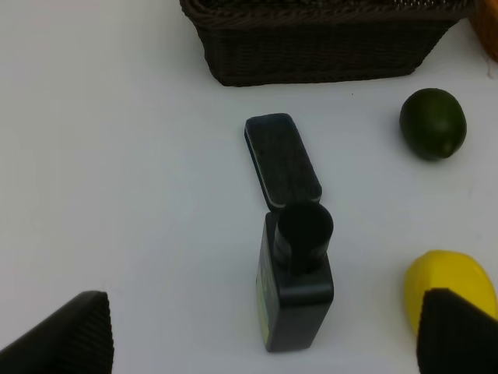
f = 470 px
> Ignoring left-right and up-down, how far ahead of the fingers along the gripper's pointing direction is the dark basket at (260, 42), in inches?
15.2 inches
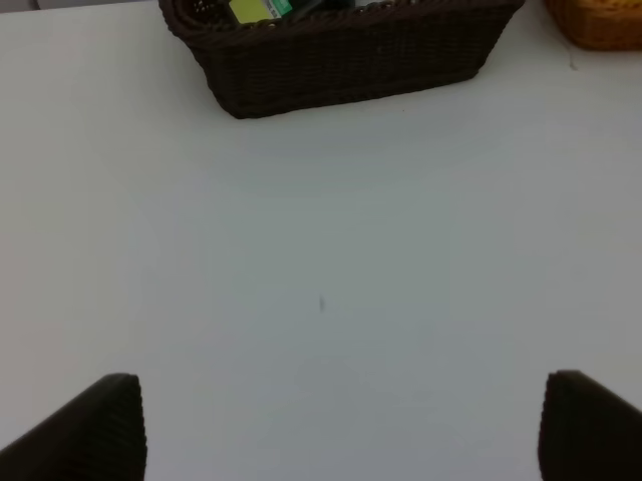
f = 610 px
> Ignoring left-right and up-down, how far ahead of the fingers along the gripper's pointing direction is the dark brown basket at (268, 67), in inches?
15.3 inches
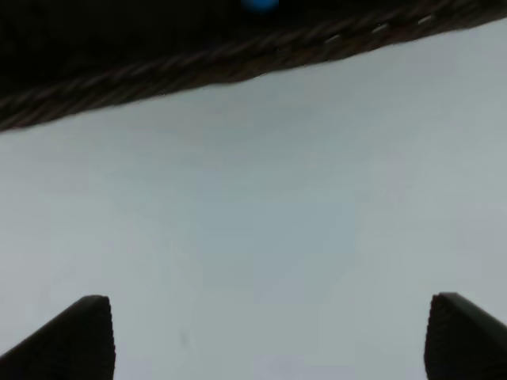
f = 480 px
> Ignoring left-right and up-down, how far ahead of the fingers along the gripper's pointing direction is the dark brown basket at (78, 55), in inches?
7.4 inches
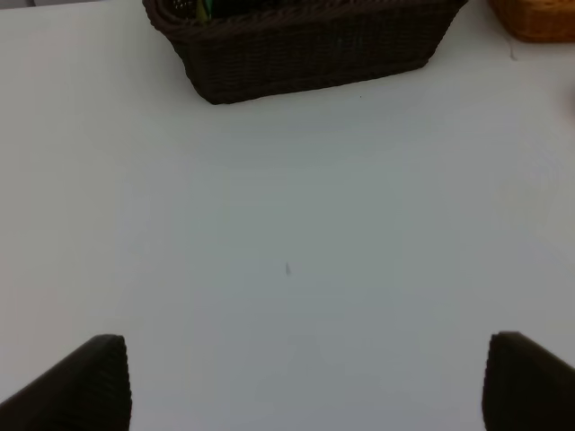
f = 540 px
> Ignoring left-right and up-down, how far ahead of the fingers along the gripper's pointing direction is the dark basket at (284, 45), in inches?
15.5 inches
